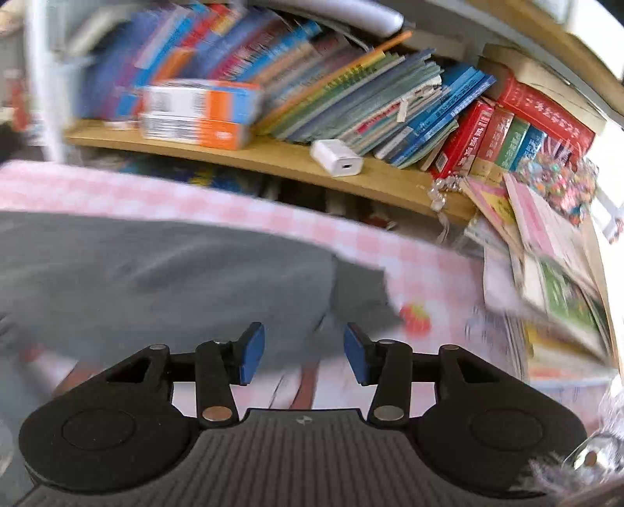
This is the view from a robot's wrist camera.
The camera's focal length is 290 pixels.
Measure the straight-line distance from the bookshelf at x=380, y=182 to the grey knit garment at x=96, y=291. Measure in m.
I get 0.333 m.
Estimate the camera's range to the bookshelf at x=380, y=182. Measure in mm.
It's 348 mm away.
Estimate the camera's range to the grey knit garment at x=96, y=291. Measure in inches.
About 8.0 in from the camera.
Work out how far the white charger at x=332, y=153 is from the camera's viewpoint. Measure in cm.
The camera is 32.3 cm from the white charger at x=332, y=153.
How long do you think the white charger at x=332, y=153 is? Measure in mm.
close to 64 mm
